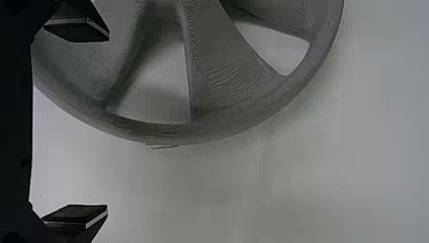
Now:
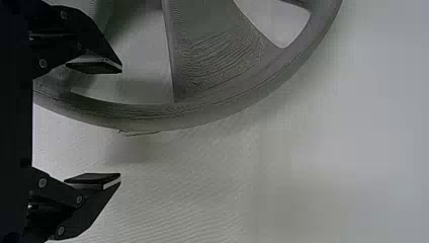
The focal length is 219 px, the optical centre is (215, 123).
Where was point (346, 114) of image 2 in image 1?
[340, 133]
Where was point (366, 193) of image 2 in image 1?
[359, 203]
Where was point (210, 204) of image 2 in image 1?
[221, 208]
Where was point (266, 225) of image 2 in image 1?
[269, 228]
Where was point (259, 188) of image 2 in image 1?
[263, 196]
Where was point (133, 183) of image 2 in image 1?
[156, 189]
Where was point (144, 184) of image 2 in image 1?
[165, 190]
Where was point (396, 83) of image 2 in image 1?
[386, 105]
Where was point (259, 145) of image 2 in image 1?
[263, 158]
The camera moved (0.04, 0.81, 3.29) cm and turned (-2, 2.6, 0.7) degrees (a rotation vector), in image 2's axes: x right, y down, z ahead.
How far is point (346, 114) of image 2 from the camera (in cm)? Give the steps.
In image 1: (340, 133)
Lens distortion: small
Without the rotation = (340, 133) rotated by (2, -2.6, -0.7) degrees = (327, 124)
Shift in x = 327 - 346 = -19 px
Pixels from centre = 327 - 215 = 112 px
Depth = (focal length · move right - pixels from centre · move ahead) / shift = (219 · 0.04 - 112 · 3.29) / (-19) = (8.76 - 368.48) / (-19) = -359.72 / (-19) = 18.9 cm
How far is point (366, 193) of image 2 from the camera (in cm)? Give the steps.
In image 1: (359, 203)
Lens distortion: small
Without the rotation = (359, 203) rotated by (2, -2.6, -0.7) degrees = (344, 191)
Shift in x = 344 - 366 = -22 px
Pixels from centre = 344 - 215 = 129 px
Depth = (focal length · move right - pixels from centre · move ahead) / shift = (219 · 0.04 - 129 · 3.29) / (-22) = (8.76 - 424.41) / (-22) = -415.65 / (-22) = 18.9 cm
